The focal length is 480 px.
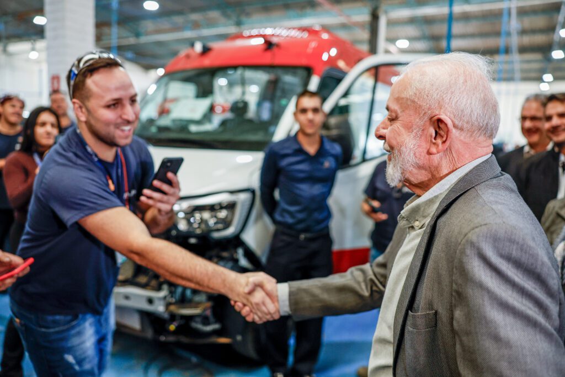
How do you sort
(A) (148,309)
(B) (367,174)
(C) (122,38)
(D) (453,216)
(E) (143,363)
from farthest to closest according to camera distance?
1. (C) (122,38)
2. (B) (367,174)
3. (E) (143,363)
4. (A) (148,309)
5. (D) (453,216)

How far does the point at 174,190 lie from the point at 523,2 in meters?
11.5

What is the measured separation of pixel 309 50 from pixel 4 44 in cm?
480

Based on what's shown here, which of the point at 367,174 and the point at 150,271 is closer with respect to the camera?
the point at 150,271

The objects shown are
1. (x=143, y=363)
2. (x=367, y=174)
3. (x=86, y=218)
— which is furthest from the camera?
(x=367, y=174)

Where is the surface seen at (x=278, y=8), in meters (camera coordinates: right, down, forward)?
(-0.09, -4.71, 12.60)

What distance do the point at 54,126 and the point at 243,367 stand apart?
7.19ft

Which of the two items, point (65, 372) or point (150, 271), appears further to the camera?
point (150, 271)

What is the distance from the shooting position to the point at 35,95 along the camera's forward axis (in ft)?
23.6

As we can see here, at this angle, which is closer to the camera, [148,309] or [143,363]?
[148,309]

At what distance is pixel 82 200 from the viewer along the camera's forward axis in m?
1.74

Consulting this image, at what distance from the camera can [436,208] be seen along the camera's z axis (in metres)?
1.22

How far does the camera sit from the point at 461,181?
3.90 ft

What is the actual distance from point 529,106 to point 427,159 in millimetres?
2888

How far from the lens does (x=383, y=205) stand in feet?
11.6

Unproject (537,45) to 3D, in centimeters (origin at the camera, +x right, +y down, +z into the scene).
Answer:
(857, -481, 1620)

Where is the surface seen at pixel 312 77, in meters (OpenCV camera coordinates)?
(0.24, -0.87, 3.77)

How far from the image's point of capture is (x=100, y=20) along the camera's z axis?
470 inches

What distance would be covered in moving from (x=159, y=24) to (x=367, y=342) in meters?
12.8

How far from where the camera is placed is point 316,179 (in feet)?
10.7

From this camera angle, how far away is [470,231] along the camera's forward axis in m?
1.05

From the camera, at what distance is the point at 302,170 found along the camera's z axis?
3221 millimetres

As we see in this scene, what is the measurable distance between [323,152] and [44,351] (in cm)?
208
